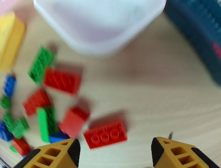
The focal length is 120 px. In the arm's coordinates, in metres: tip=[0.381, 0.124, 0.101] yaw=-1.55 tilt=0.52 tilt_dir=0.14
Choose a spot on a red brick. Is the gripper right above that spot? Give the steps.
Red brick: at (105, 134)
Spot straight below the gripper: (119, 123)
Offset right in the picture ≈ -0.020 m
Offset up in the picture ≈ -0.020 m
Picture right, in the arm's axes = (cos(yaw), sin(yaw)) = (cos(-1.55), sin(-1.55)) = (0.021, -1.000)
Picture up, in the arm's axes = (-sin(yaw), cos(yaw)) = (1.000, 0.021)
Move = offset right * picture right + offset up * picture up = -0.020 * (0.021, -1.000) + (-0.020) * (1.000, 0.021) = (-0.020, 0.020) m
Goal = tip + move = (0.381, 0.124) + (-0.020, 0.020) = (0.361, 0.144) m
Length of the move = sqrt((-0.020)^2 + 0.020^2) = 0.028 m
Lined up (within 0.02 m)? 0.028 >= 0.02, so no
